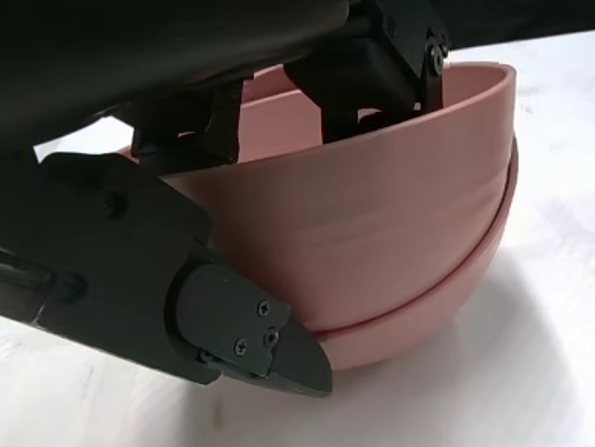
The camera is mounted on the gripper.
I need the actual distance from the spot at pixel 199,291 to the spot at pixel 346,418, not the on-screen one.
[A] 17.8 cm [B] 9.6 cm [C] 32.9 cm
B

I need the actual distance from the spot at pixel 545,185 to the spot at pixel 173,29, not the on-screen one.
[A] 203.3 cm [B] 101.9 cm [C] 51.0 cm [D] 25.6 cm
D

I need the actual distance from the spot at pixel 439,340 to the spot at pixel 441,369, not the on-screen one. Give it in centimeters.
1.4 cm

